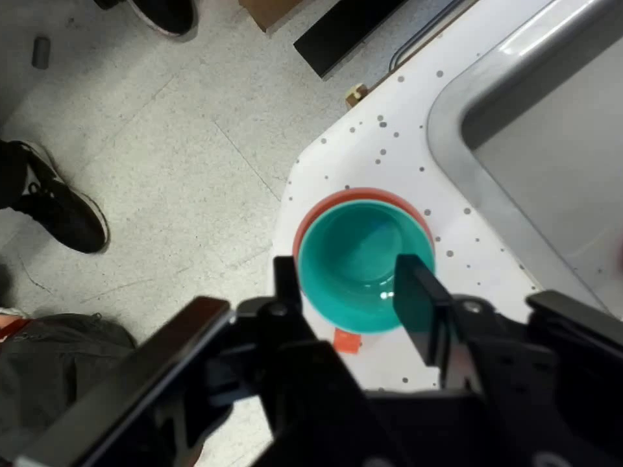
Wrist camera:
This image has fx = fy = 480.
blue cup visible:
yes
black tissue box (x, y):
no black tissue box in this image
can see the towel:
no
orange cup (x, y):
<326, 203>
